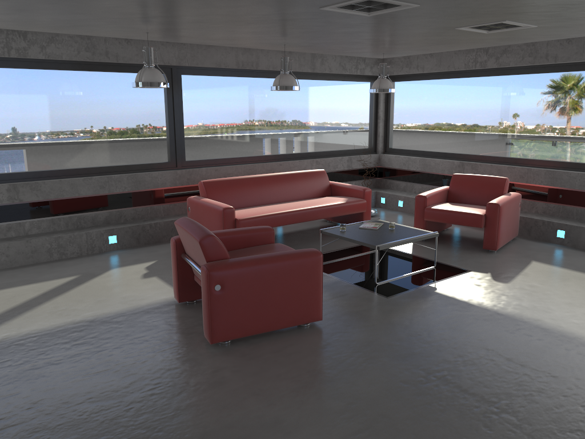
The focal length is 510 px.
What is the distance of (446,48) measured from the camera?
693 centimetres

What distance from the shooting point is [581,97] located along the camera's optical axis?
7.08 meters

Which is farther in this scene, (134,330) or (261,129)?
(261,129)

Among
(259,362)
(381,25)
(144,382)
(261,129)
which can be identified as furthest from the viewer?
(261,129)

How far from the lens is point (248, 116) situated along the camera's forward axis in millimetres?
8254

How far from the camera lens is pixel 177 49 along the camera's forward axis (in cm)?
719

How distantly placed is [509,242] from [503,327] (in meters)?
3.10

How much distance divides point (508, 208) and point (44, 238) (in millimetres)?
5952

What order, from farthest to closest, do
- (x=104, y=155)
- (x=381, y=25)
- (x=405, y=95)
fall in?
1. (x=405, y=95)
2. (x=104, y=155)
3. (x=381, y=25)

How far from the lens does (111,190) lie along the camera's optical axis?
22.9ft

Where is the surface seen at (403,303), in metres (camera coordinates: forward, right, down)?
(4.92, 1.07, 0.81)

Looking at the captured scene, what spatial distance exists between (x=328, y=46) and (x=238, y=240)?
10.2 feet

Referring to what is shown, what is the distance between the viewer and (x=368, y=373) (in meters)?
3.62

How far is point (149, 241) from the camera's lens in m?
7.09

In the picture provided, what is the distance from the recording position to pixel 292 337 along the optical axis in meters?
4.19

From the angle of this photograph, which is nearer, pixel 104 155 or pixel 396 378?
pixel 396 378

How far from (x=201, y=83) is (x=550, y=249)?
216 inches

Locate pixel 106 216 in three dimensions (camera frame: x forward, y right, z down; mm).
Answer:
(6989, -2565, -35)

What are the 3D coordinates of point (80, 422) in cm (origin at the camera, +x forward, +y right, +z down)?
(306, -128, 123)

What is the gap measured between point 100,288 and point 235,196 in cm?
242

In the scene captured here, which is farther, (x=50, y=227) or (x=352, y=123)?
(x=352, y=123)

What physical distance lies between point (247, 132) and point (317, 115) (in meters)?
1.51

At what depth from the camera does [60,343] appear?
4.10 m
